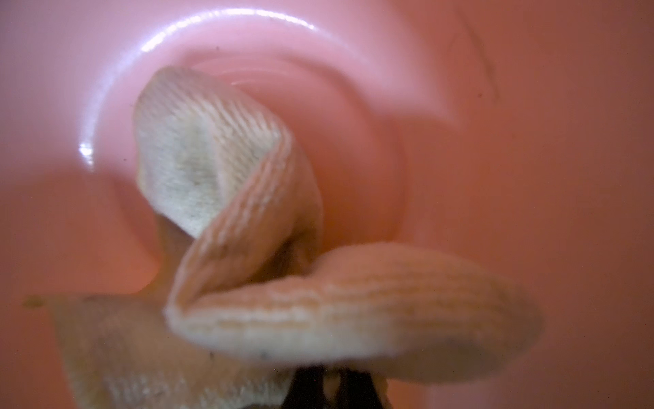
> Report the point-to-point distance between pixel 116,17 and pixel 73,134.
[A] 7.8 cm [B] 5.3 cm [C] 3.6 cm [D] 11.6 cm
B
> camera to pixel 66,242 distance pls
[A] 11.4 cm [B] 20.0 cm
A
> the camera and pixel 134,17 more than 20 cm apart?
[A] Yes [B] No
B
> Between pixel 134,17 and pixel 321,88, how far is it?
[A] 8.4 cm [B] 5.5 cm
A
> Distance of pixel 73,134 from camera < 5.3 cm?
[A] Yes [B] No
B
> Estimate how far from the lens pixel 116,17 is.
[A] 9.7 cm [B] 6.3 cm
A
